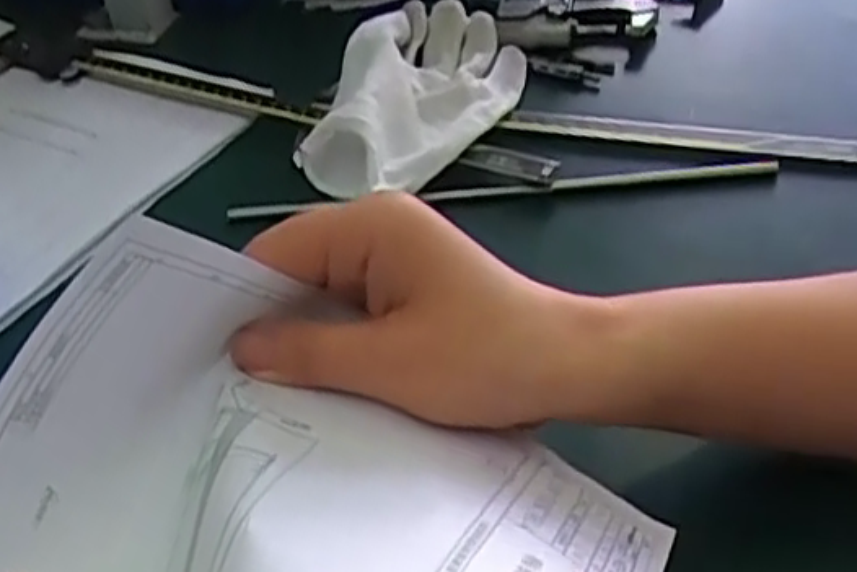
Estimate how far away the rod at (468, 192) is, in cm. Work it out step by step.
Edges: (225, 213), (778, 165)
Actual span ≈ 27.1 cm
Apparent span = √((778 - 225)² + (213 - 165)²) = 555 px
Focal length ≈ 1000 px
Depth = focal length × actual span / apparent span = 1000 × 27.1 / 555 = 48.8 cm
